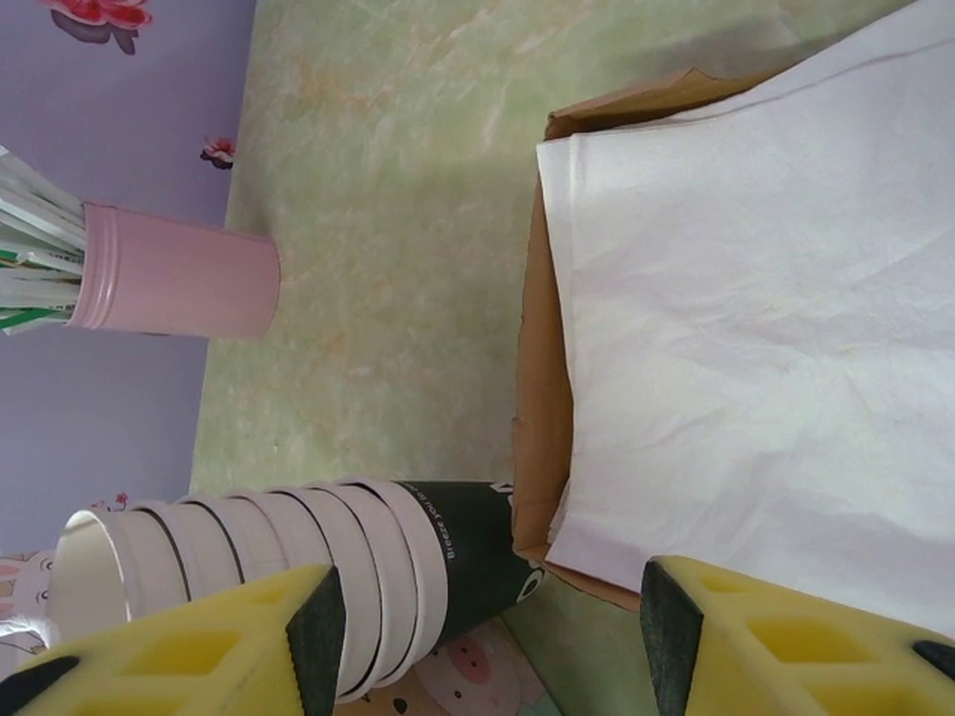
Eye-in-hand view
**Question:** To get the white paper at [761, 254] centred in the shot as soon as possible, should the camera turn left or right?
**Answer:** right

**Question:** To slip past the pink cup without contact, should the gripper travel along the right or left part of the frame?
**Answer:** right

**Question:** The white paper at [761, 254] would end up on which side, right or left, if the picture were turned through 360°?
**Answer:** right

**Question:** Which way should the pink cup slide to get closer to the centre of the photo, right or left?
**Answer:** right

